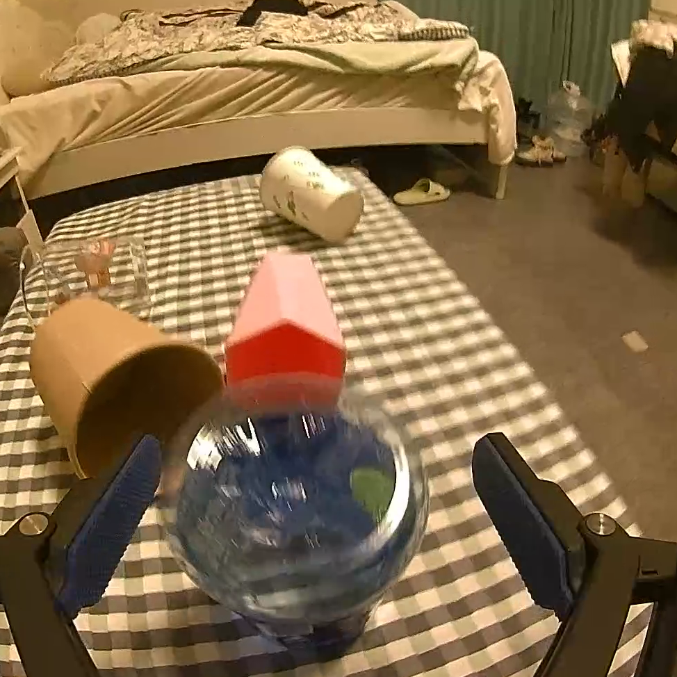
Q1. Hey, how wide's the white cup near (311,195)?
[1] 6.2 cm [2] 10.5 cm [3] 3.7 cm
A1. [1]

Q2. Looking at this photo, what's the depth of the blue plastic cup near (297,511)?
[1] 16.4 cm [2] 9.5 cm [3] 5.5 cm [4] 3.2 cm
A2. [2]

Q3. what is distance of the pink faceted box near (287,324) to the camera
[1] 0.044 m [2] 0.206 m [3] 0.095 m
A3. [2]

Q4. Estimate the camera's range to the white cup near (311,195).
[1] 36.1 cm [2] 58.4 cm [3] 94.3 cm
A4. [1]

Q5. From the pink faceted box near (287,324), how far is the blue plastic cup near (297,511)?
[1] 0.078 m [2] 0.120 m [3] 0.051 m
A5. [2]

